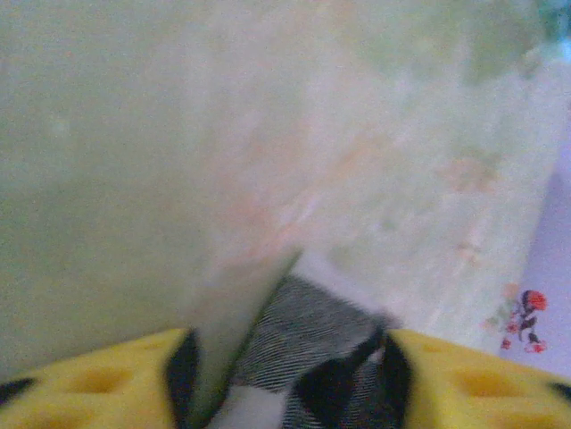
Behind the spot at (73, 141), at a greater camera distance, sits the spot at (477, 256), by 23.3 centimetres.
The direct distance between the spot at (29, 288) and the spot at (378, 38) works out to 12.9 centimetres.
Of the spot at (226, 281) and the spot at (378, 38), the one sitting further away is the spot at (378, 38).
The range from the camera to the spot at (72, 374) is 6.5 centimetres.
